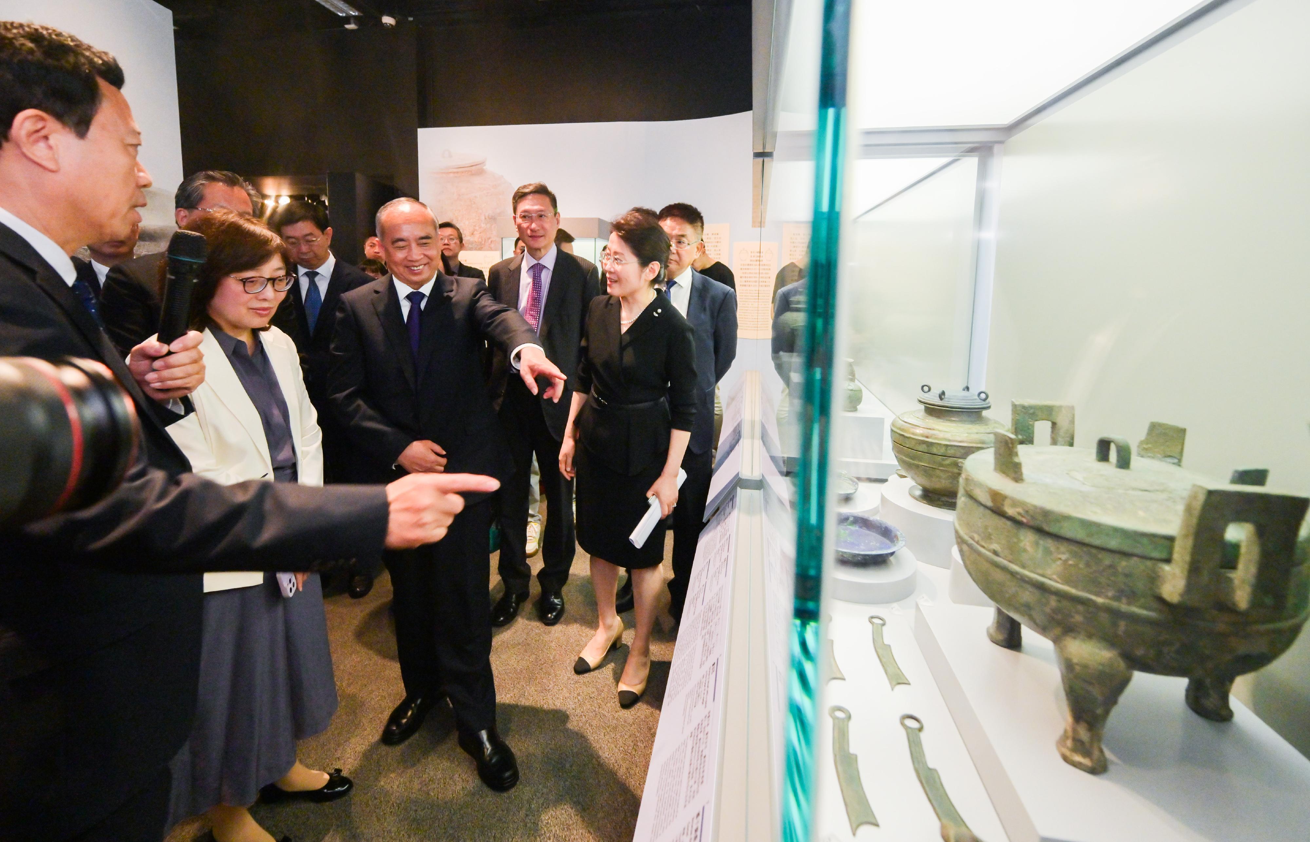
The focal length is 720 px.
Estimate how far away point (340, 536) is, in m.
1.04
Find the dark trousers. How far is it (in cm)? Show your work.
Location: (447, 618)
Opposite edges: (455, 519), (463, 731)
Size in the image = √((463 - 455)² + (731 - 519)²) = 212 px
Physical size ≈ 63.0 cm
Depth = focal length × physical size / size in the image = 720 × 63.0 / 212 = 214.0 cm
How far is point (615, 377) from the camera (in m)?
2.29
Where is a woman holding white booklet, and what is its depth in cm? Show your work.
Location: (630, 432)
Opposite edges: (619, 700), (638, 208)
Size in the image = √((638 - 619)² + (700 - 208)²) = 492 px
Physical size ≈ 158.7 cm
Depth = focal length × physical size / size in the image = 720 × 158.7 / 492 = 232.2 cm
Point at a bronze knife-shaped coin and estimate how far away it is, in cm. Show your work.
Location: (849, 772)
Opposite edges: (833, 705), (861, 824)
Size in the image = √((861 - 833)² + (824 - 705)²) = 122 px
Physical size ≈ 15.1 cm
Depth = focal length × physical size / size in the image = 720 × 15.1 / 122 = 89.1 cm
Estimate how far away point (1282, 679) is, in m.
0.86
